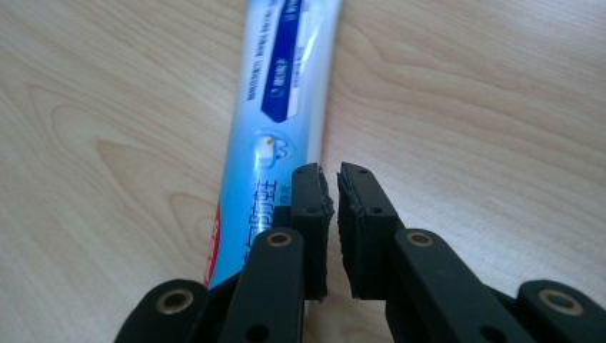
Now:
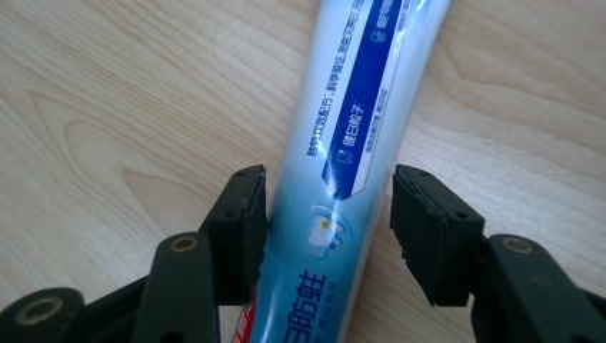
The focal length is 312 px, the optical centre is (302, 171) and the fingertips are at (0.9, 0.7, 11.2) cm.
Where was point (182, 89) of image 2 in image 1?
[157, 77]
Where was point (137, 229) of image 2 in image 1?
[102, 190]
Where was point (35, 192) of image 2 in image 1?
[13, 163]
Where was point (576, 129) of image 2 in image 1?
[477, 95]
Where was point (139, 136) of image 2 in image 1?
[116, 114]
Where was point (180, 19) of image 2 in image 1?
[163, 28]
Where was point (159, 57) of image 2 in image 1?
[142, 56]
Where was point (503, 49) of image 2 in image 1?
[417, 41]
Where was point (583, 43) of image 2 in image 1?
[476, 36]
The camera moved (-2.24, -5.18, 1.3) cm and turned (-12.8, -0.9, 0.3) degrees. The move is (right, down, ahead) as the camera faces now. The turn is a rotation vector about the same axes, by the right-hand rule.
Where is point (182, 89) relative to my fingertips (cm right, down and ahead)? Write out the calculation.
Match in image 1: (157, 77)
Lens distortion: small
Corrected for the turn = (157, 77) rotated by (12.8, 0.9, -0.3) degrees = (148, -4)
Disparity in y = -4 - 89 = -93 px
Pixels from centre = -4 - 171 = -175 px
Depth = (focal length · move down - pixels from centre · move ahead) / disparity = (312 · (-5.18) - (-175) · 1.3) / (-93) = (-1616.16 - (-227.5)) / (-93) = -1388.66 / (-93) = 14.9 cm
Right of the camera = (x - centre x) · depth / focal length = (182 - 302) · 14.9 / 312 = -5.7 cm
Down from the camera = (y - centre y) · depth / focal length = (89 - 171) · 14.9 / 312 = -3.9 cm
From the fingertips = (right, down, depth) - fingertips = (-5.7, -3.9, 14.9) - (0.9, 0.7, 11.2) = (-6.6, -4.6, 3.7) cm
Would closing now pinch that exact spot? no
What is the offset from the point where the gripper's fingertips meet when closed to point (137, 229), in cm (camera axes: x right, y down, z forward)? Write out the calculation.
Match in image 1: (102, 190)
Lens distortion: small
Corrected for the turn = (102, 190) rotated by (12.8, 0.9, -0.3) degrees = (107, 121)
Disparity in y = 121 - 229 = -108 px
Pixels from centre = 121 - 171 = -50 px
Depth = (focal length · move down - pixels from centre · move ahead) / disparity = (312 · (-5.18) - (-50) · 1.3) / (-108) = (-1616.16 - (-65)) / (-108) = -1551.16 / (-108) = 14.4 cm
Right of the camera = (x - centre x) · depth / focal length = (137 - 302) · 14.4 / 312 = -7.6 cm
Down from the camera = (y - centre y) · depth / focal length = (229 - 171) · 14.4 / 312 = 2.7 cm
From the fingertips = (right, down, depth) - fingertips = (-7.6, 2.7, 14.4) - (0.9, 0.7, 11.2) = (-8.5, 2.0, 3.2) cm
Would closing now pinch that exact spot? no
